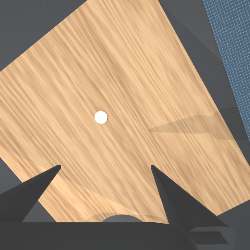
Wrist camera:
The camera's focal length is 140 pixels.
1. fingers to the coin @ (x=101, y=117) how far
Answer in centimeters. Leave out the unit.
10
